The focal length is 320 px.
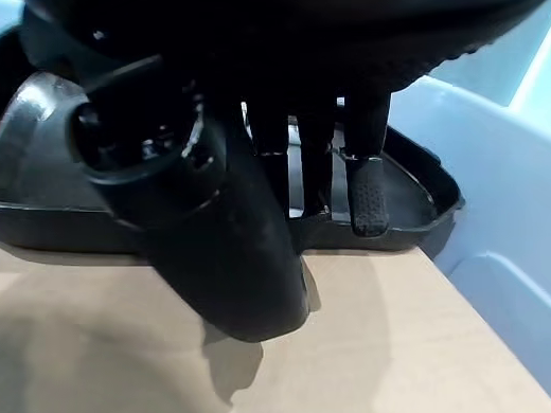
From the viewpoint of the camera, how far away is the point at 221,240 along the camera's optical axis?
62mm

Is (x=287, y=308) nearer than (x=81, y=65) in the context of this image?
No

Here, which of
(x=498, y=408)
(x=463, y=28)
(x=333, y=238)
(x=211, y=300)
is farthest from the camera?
(x=333, y=238)

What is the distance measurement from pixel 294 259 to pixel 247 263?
0.060 ft

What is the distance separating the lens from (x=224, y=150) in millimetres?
59

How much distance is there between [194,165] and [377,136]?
8.9 cm

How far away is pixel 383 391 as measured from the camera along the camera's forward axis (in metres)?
0.13

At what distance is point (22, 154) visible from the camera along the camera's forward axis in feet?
0.64

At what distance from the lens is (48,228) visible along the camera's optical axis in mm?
135

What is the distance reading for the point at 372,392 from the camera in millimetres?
126

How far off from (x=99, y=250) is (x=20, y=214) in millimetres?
34

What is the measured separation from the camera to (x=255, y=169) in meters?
0.07

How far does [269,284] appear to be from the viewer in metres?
0.07

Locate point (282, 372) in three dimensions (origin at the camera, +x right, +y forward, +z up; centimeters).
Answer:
(0.3, 12.6, -6.6)

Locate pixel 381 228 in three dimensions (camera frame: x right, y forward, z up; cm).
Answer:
(4.2, 12.4, -0.8)

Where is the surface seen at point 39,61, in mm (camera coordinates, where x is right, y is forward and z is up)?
(-44, 61, 27)

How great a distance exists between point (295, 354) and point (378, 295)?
2.43 inches

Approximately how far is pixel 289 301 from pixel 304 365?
2.56 inches

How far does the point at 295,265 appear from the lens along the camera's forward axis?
0.270 ft

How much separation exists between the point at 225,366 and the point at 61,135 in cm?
18.7

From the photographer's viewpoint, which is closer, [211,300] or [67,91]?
[211,300]

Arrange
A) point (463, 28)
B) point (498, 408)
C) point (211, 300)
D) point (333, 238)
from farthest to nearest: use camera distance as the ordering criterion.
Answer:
1. point (333, 238)
2. point (498, 408)
3. point (211, 300)
4. point (463, 28)
